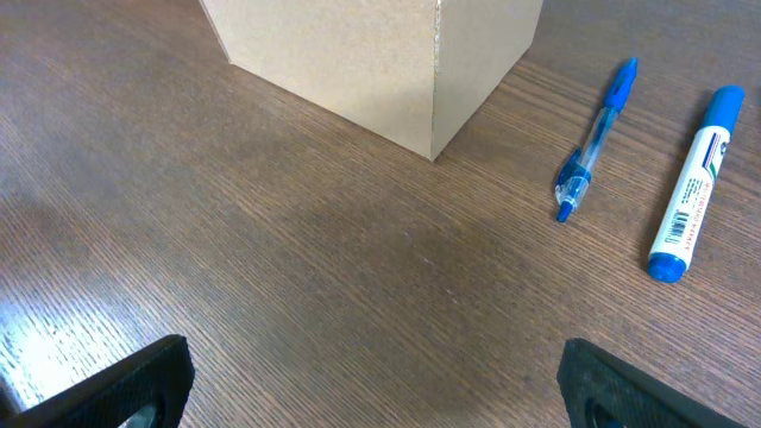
| the pen @ (574, 177) alignment move from the gripper axis | 0.11 m right / 0.00 m up |
| forward reach from the jaw tips to the pen @ (574, 177) | 0.13 m |
| the blue marker @ (672, 250) lateral side vs the fingertips | right |
